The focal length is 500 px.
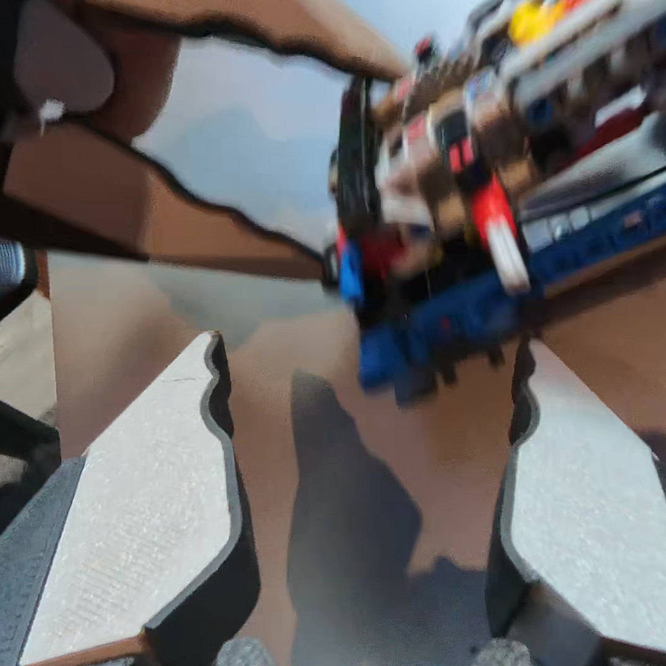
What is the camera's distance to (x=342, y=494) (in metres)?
0.16

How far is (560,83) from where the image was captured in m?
0.10

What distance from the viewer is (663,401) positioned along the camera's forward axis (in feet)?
0.41

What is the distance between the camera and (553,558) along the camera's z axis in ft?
0.22

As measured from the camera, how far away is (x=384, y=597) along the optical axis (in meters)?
0.14

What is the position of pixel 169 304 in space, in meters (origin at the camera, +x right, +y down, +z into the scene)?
(-0.079, -0.012, 0.253)

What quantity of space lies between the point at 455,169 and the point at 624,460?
0.229ft

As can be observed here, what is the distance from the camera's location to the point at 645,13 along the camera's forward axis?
0.10 metres

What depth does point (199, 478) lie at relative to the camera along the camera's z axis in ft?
0.28

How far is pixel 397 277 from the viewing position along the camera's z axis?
0.14 metres

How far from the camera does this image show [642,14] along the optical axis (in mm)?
96

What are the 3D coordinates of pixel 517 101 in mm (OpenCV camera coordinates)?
(39, -48, 107)

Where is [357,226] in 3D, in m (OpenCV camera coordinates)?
(0.007, -0.026, 0.127)

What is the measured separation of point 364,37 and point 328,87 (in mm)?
118
